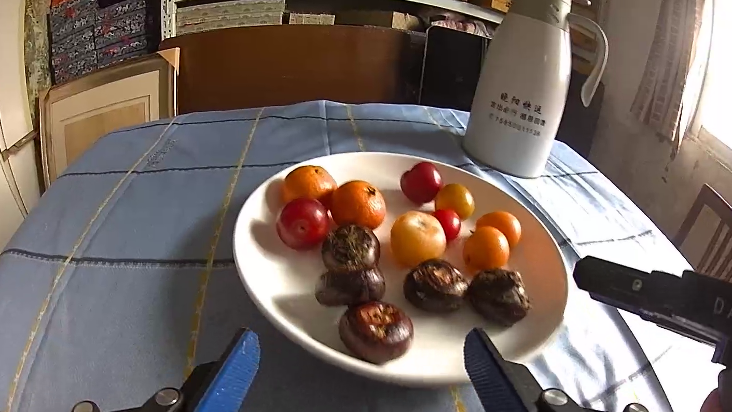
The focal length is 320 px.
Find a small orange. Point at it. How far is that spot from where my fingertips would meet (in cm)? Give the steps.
Where the fingertips would meet: pixel (359, 333), depth ≈ 13.1 cm
Small orange: pixel (358, 202), depth ≈ 23.3 cm
Forward = object depth − fingertip depth = 23.3 − 13.1 = 10.2 cm
Right of the fingertips ≈ -0.1 cm
Down from the fingertips ≈ -7.0 cm
Distance = √(forward² + right² + down²) = √(10.2² + (-0.1)² + (-7.0)²) = 12.4 cm
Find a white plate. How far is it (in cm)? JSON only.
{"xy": [280, 277], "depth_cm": 20.9}
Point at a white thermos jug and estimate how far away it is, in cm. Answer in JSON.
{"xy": [525, 74], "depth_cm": 33.7}
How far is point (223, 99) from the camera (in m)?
0.953
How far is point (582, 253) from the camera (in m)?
0.294
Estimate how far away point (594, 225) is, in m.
0.347
